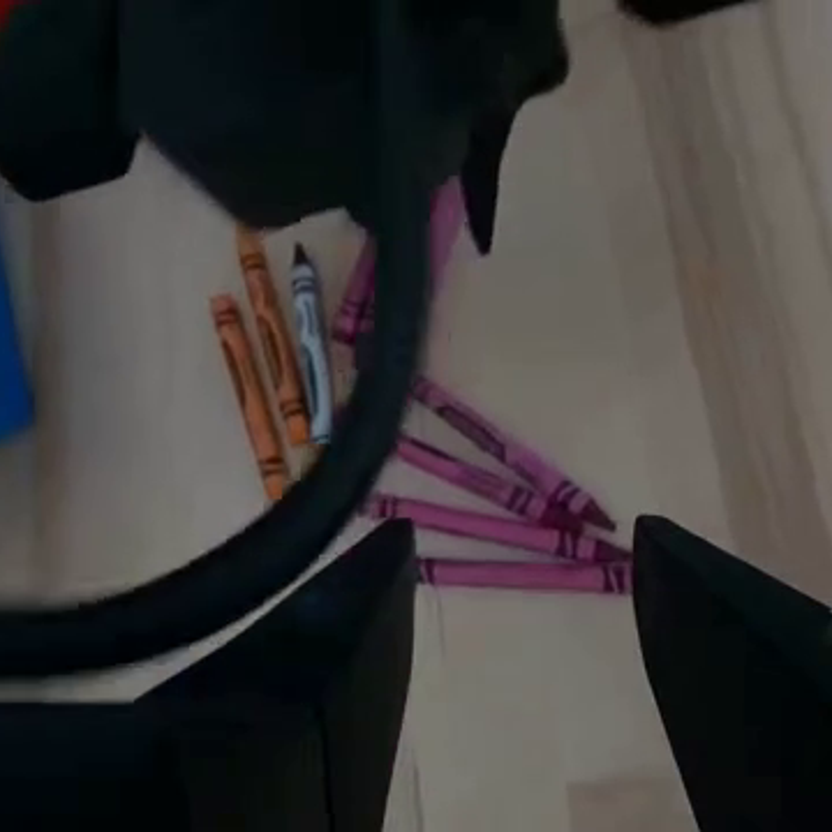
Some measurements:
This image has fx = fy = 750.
[request] To centre the orange crayon at (225, 308) in the frame, would a left or right pan of the camera help?
[reply] Left
[request] Measuring in pixels up from the bottom edge of the photo, is the pink crayon at (491, 440) at a greater height than the orange crayon at (225, 308)?
[reply] No
[request] To slide the magenta crayon at (465, 523) horizontally in the image until it touches the orange crayon at (225, 308), which way does the magenta crayon at (465, 523) move, right or left?
[reply] Left
